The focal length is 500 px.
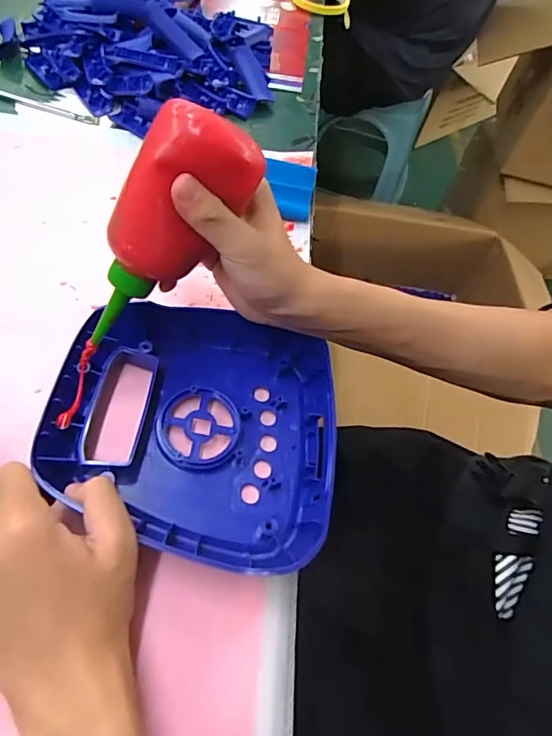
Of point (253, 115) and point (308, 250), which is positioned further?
point (253, 115)

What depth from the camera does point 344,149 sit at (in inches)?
65.30

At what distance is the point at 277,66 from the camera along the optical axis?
624mm

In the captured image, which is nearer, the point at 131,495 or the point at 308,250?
the point at 131,495

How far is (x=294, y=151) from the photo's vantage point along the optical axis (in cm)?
51.9

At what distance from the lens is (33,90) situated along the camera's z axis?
0.525 meters

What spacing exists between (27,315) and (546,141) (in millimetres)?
1211

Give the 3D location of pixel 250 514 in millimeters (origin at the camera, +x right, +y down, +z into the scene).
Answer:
(-19, 87, 326)

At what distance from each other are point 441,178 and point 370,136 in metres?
0.546

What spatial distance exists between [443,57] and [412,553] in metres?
1.109

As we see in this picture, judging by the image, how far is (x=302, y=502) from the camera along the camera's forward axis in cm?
33.3

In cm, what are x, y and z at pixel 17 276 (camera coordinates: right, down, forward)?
(-22.0, -7.8, 38.9)

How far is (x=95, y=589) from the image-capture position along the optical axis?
0.250 meters

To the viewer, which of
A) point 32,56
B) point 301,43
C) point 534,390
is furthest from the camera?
point 301,43

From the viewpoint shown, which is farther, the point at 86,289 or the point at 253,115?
the point at 253,115

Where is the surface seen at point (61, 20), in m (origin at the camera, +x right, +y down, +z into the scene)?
(-0.283, -0.458, 0.562)

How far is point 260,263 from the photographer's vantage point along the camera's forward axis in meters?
0.283

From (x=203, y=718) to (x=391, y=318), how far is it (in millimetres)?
247

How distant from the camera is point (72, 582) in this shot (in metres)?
0.245

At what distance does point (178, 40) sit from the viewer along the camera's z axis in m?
0.545

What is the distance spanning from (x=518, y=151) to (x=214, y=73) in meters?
0.908

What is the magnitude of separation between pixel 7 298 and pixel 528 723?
1.502 ft

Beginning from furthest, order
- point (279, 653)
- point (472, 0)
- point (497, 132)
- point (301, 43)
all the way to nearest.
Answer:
point (497, 132) → point (472, 0) → point (301, 43) → point (279, 653)
